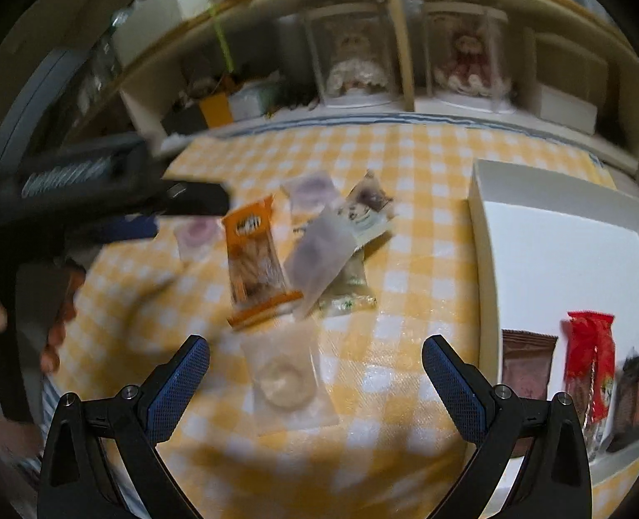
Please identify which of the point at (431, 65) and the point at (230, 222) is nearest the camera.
the point at (230, 222)
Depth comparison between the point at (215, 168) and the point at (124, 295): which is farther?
the point at (215, 168)
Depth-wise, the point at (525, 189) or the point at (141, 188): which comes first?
the point at (141, 188)
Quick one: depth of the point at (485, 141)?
approx. 26.2 cm
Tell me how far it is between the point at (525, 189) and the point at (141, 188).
approx. 29.4 cm
